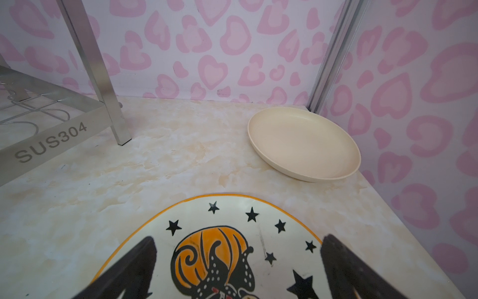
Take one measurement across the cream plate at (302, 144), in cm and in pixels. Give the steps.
Real size ≈ 19.2 cm
Edges: (248, 125), (359, 165)
Apparent size = √((359 - 248)² + (165 - 125)²) = 118 px
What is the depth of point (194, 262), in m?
0.157
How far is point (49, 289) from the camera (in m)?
0.139
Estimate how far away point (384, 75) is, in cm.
31.7
